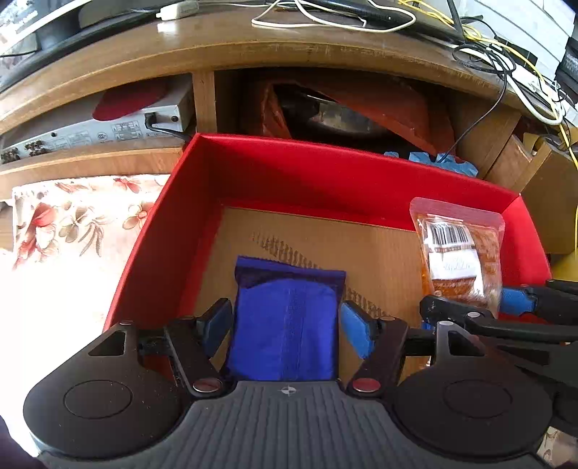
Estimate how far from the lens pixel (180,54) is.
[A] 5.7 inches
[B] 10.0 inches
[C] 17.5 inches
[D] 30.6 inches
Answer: A
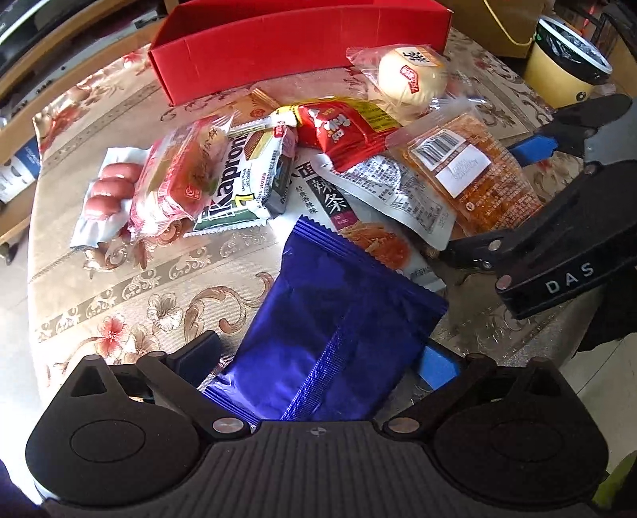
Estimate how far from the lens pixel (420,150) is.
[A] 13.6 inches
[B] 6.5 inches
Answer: B
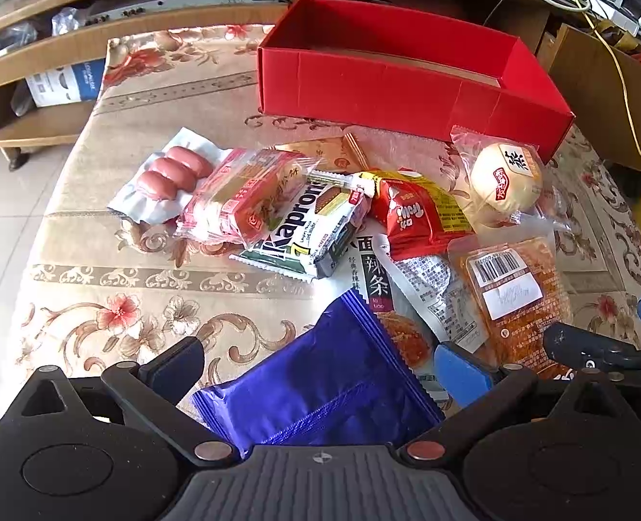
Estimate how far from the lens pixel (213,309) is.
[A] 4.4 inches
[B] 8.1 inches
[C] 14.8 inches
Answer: B
